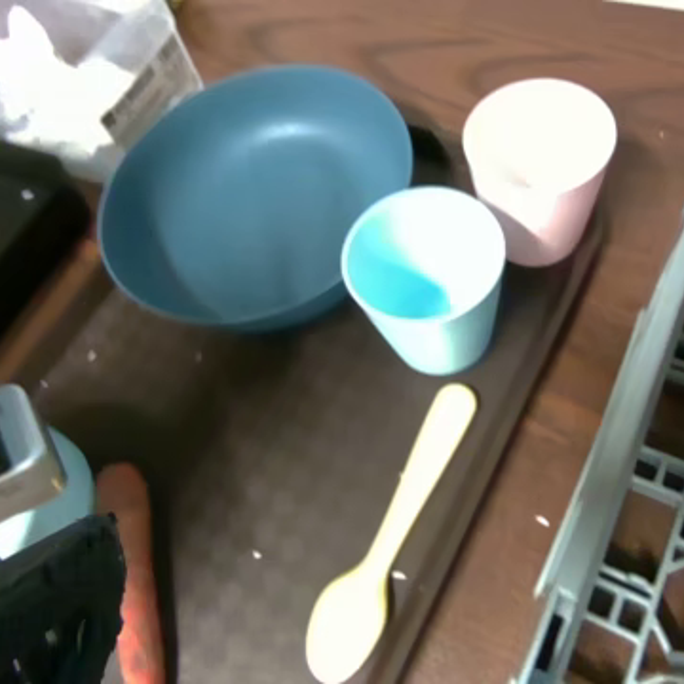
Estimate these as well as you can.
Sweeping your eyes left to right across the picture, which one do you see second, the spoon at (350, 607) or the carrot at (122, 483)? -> the spoon
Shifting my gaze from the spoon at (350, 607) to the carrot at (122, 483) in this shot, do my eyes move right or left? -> left
